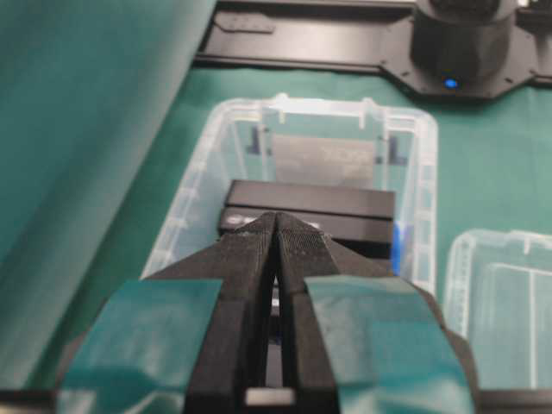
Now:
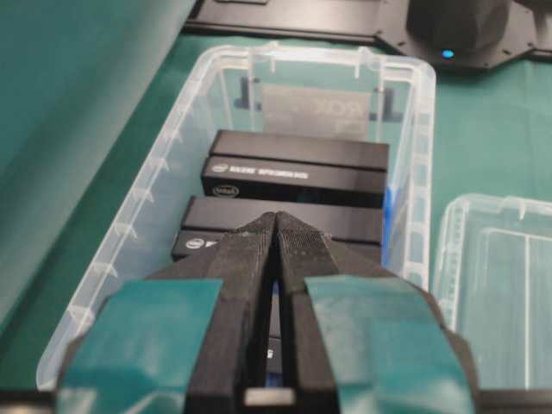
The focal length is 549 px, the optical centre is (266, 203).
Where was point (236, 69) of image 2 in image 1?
[247, 120]
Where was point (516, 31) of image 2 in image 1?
[518, 58]
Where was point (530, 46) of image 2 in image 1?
[531, 73]
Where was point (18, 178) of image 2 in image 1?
[43, 228]
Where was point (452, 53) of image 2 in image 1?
[454, 83]
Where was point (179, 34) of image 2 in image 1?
[190, 69]
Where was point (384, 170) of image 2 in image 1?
[390, 218]
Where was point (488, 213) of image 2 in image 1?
[493, 247]
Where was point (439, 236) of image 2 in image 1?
[446, 272]
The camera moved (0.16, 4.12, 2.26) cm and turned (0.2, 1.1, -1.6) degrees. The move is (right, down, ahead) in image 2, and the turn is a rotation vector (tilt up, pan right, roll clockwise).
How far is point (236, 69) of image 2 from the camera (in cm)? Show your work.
Match in image 1: (247, 120)
Lens distortion: small
Without the rotation = (247, 120) rotated by (-0.2, -1.1, 1.6) degrees = (239, 121)
Shift in y = 121 - 69 = 52 px
Pixels from centre = 121 - 203 = -82 px
Depth = (focal length * move down - pixels from centre * move ahead) / shift = (549 * 4.12 - (-82) * 2.26) / 52 = (2261.88 - (-185.32)) / 52 = 2447.2 / 52 = 47.1 cm
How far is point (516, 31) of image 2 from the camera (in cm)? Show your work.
Match in image 1: (518, 58)
Lens distortion: small
Without the rotation = (518, 58) rotated by (-0.2, -1.1, 1.6) degrees = (509, 68)
Shift in y = 68 - 31 = 37 px
Pixels from centre = 68 - 203 = -135 px
Depth = (focal length * move down - pixels from centre * move ahead) / shift = (549 * 4.12 - (-135) * 2.26) / 37 = (2261.88 - (-305.1)) / 37 = 2566.98 / 37 = 69.4 cm
